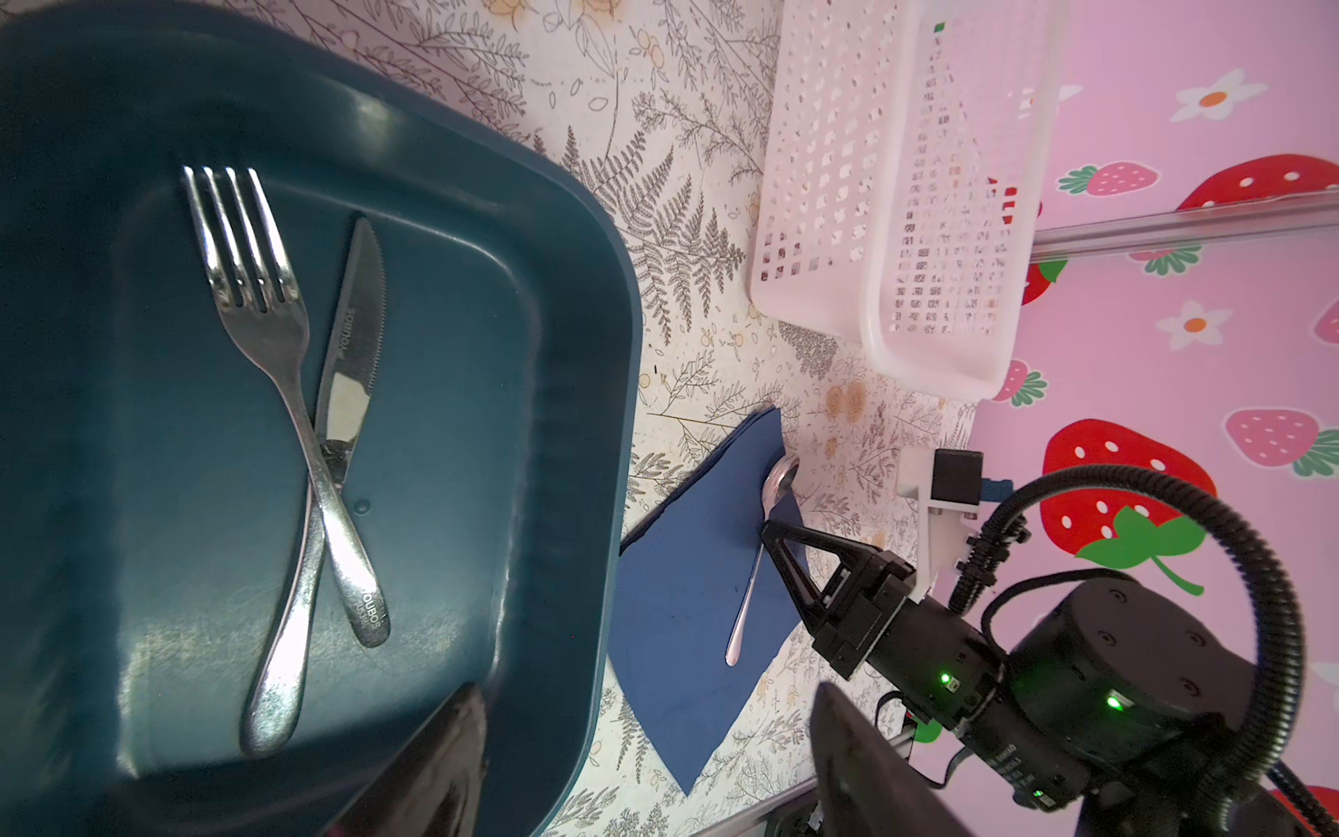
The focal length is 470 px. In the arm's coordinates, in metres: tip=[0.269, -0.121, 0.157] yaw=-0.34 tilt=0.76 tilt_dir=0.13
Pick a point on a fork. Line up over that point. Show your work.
Fork: pixel (290, 384)
Going straight down, the gripper lands at: (425, 525)
Error right in the picture ≈ -0.042 m
Error up in the picture ≈ 0.058 m
Picture right, in the arm's axes = (cos(yaw), sin(yaw)) = (cos(-0.34), sin(-0.34)) = (0.943, -0.333)
Picture up, in the arm's axes = (-sin(yaw), cos(yaw)) = (0.333, 0.943)
Move = error right × picture right + error up × picture up = -0.042 × (0.943, -0.333) + 0.058 × (0.333, 0.943) = (-0.020, 0.069) m
Target = tip + move = (0.269, -0.121) + (-0.020, 0.069) = (0.249, -0.052) m
Length of the move = √((-0.020)² + 0.069²) = 0.072 m
Lined up before moving (within 0.02 m)? 0.072 ≥ 0.02, so no
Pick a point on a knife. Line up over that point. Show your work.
Knife: pixel (351, 319)
Going straight down, the gripper lands at: (425, 525)
Error right in the picture ≈ -0.022 m
Error up in the picture ≈ 0.080 m
Picture right, in the arm's axes = (cos(yaw), sin(yaw)) = (cos(-0.34), sin(-0.34)) = (0.943, -0.333)
Picture up, in the arm's axes = (-sin(yaw), cos(yaw)) = (0.333, 0.943)
Move = error right × picture right + error up × picture up = -0.022 × (0.943, -0.333) + 0.080 × (0.333, 0.943) = (0.006, 0.083) m
Target = tip + move = (0.269, -0.121) + (0.006, 0.083) = (0.275, -0.038) m
Length of the move = √(0.006² + 0.083²) = 0.083 m
Lined up before moving (within 0.02 m)? 0.083 ≥ 0.02, so no
